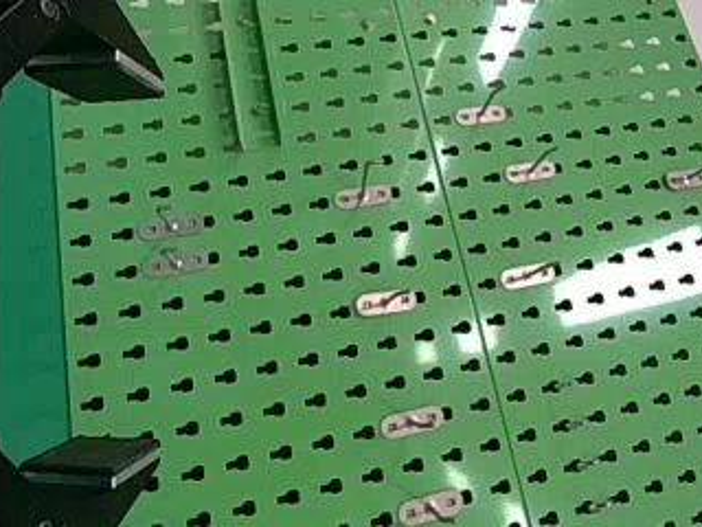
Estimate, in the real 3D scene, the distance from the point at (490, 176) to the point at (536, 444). 344 mm
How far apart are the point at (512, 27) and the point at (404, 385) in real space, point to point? 546 mm
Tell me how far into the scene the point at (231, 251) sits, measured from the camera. 575 mm
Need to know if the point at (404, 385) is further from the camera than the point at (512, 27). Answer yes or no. no
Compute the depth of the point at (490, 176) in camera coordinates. 631 mm
